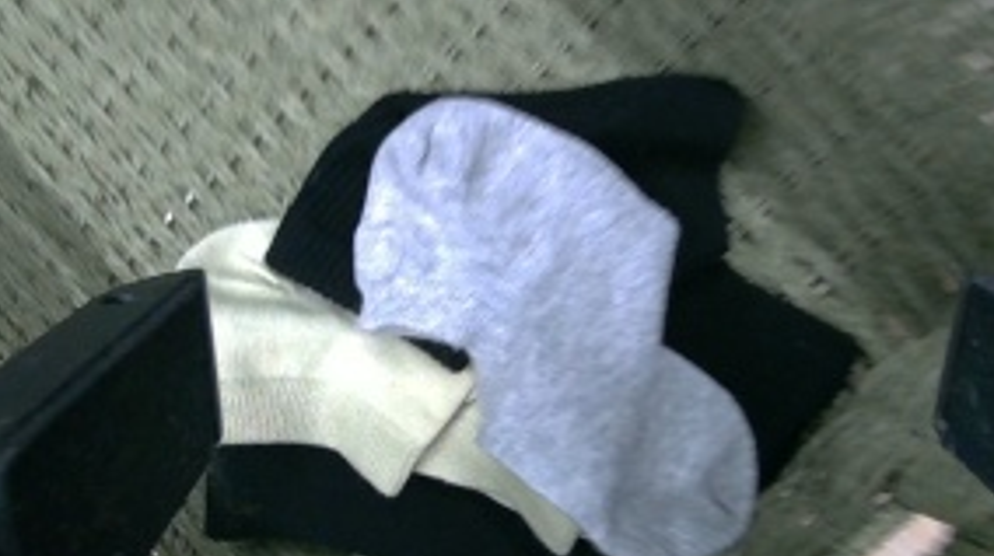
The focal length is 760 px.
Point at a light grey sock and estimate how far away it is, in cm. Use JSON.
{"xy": [512, 239], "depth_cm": 19.1}
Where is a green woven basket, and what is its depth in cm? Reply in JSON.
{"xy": [96, 15], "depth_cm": 26.1}
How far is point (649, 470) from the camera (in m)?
0.184
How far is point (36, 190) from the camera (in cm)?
25.7
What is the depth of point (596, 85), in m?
0.220
